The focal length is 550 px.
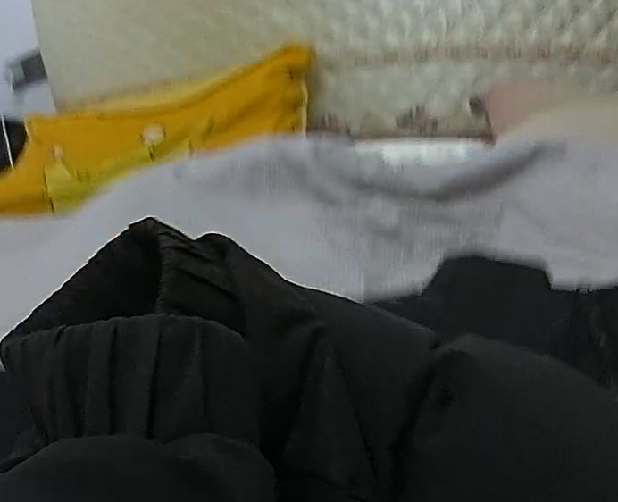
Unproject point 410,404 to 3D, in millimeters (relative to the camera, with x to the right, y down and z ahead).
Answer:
(26, 37, 133)

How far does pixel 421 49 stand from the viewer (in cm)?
94.1

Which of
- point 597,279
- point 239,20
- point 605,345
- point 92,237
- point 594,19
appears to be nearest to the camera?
point 605,345

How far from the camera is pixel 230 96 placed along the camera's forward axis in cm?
90.9

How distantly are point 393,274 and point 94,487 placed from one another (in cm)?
40.2

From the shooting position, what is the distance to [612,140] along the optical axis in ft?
2.052

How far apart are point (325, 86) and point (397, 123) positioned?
5.83 inches

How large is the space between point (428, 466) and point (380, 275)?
0.329 metres

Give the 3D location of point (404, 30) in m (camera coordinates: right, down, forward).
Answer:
(0.180, -0.406, 0.938)

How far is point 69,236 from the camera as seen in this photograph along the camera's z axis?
0.574 meters

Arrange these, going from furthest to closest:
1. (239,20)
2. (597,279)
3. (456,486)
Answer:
1. (239,20)
2. (597,279)
3. (456,486)

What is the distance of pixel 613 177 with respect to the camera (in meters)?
0.506

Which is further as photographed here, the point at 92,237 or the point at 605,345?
the point at 92,237

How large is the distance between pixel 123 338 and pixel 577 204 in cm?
50.4

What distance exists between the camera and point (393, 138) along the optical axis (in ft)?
3.323

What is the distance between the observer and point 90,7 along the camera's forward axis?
1045 millimetres

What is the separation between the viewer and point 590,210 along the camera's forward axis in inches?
19.34

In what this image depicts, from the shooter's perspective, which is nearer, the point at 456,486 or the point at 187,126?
the point at 456,486

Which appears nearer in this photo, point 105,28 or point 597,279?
point 597,279

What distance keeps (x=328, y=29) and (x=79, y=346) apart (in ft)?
3.192

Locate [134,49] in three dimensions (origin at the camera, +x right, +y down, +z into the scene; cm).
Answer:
(-34.0, -43.7, 105.7)

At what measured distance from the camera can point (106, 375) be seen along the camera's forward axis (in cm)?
9.5

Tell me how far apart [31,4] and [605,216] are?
3.961 ft
